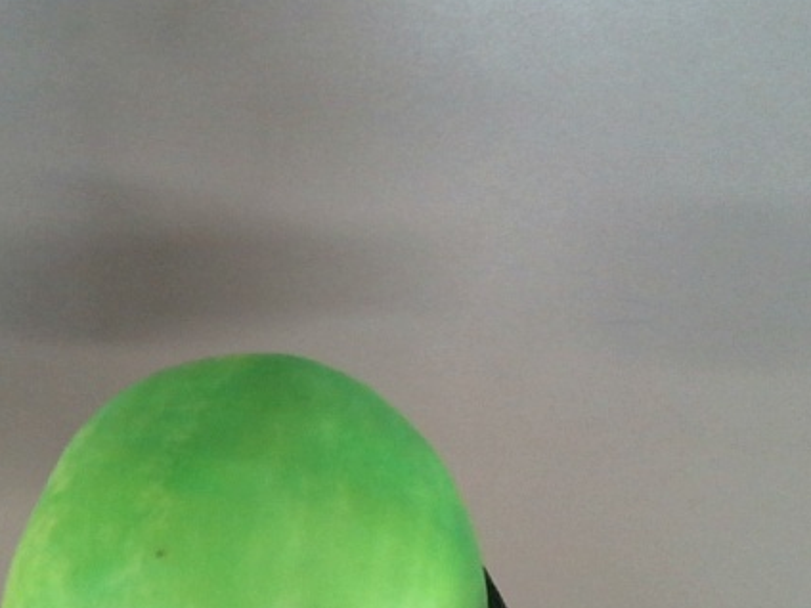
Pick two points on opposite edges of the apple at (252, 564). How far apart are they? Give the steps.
Physical size ≈ 7.3 cm
Opposite edges: (12, 564), (481, 564)
Apparent size = 481 − 12 = 469 px
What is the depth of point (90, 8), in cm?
29.2
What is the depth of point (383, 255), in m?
0.329
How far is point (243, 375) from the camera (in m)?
0.132
